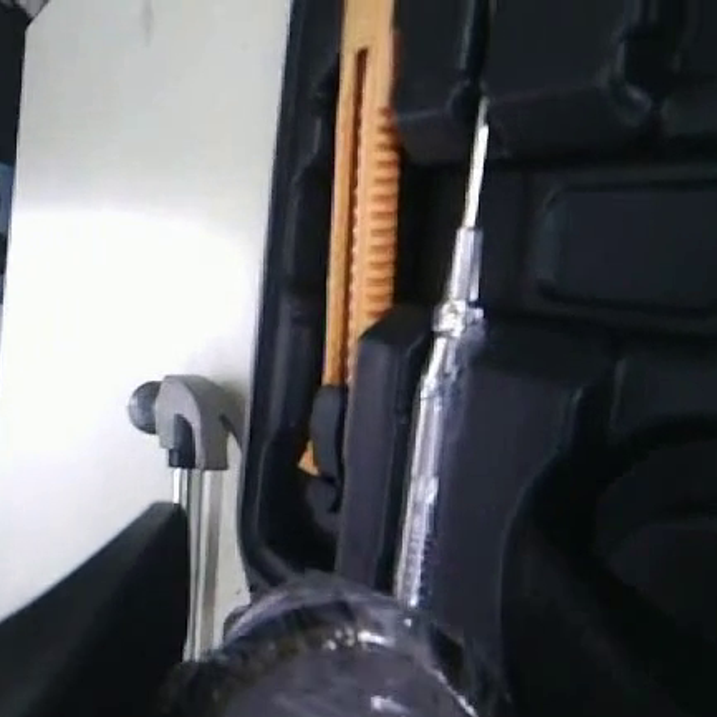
The gripper's remaining advance to be level with the screwdriver @ column 457, row 315 is 5.2 centimetres.
The horizontal offset in the image from the tool tip to the screwdriver @ column 457, row 315 is 2.4 centimetres to the right.
The planar move that aligns the end effector with the toolbox @ column 646, row 547 is 4.4 centimetres to the right and 0.8 centimetres up.
